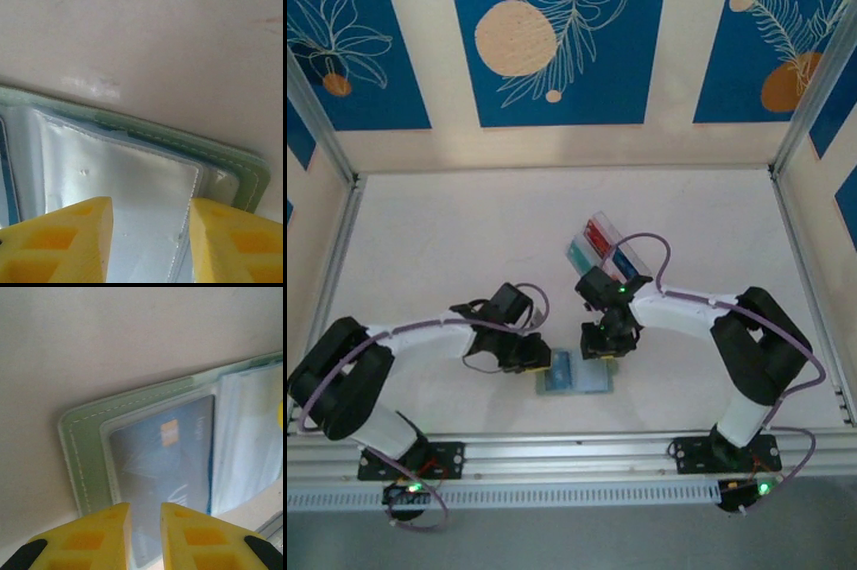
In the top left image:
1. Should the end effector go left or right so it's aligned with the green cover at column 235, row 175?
The answer is right.
